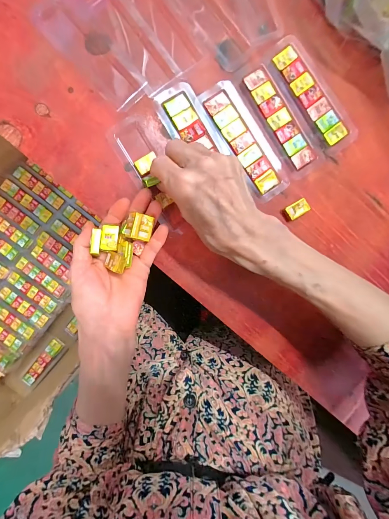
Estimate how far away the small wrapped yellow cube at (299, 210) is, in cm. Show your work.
Endpoints: (287, 216), (308, 203)
Real span ≈ 2.9 cm
Span in the image = √((308 − 287)² + (216 − 203)²) = 25 px
Focal length ≈ 250 px
Distance from the camera = focal length × real span ÷ span in the image = 250 × 2.9 ÷ 25 = 29.0 cm
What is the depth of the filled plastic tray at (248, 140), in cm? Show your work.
Endpoints: (212, 88), (278, 193)
Real span ≈ 13.9 cm
Span in the image = √((278 − 212)² + (193 − 88)²) = 124 px
Distance from the camera = focal length × real span ÷ span in the image = 250 × 13.9 ÷ 124 = 28.0 cm
